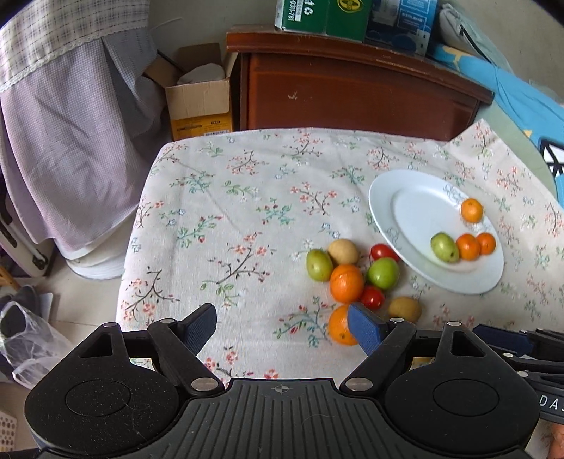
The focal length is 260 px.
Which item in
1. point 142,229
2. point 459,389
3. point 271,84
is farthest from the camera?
point 271,84

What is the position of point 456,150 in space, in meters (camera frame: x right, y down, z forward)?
(0.347, -0.186, 0.418)

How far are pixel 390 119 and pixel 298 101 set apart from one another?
165mm

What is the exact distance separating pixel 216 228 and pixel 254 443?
235mm

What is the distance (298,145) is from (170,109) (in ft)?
0.88

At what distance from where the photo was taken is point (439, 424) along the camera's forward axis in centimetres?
4.1

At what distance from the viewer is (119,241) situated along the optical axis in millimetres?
510

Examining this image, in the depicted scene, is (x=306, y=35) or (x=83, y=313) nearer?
(x=306, y=35)

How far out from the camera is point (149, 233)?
0.806 ft

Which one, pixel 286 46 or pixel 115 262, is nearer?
pixel 286 46

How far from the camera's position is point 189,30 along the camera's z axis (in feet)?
1.65

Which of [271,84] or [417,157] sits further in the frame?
[417,157]

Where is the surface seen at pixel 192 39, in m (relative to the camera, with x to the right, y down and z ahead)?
(-0.244, -0.557, 0.525)

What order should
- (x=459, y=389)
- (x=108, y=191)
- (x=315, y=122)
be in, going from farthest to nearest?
(x=108, y=191) → (x=315, y=122) → (x=459, y=389)

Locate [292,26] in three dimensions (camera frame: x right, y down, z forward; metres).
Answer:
(0.013, -0.279, 0.254)

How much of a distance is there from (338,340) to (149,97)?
1.594 feet

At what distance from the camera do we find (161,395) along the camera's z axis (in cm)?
5.3

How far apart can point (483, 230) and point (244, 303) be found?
32.4cm

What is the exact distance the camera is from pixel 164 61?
506 mm

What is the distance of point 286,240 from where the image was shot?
10.22 inches

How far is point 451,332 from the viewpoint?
0.08 m

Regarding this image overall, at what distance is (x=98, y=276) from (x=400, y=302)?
2.162ft

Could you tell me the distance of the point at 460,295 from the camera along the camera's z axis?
22.8 cm
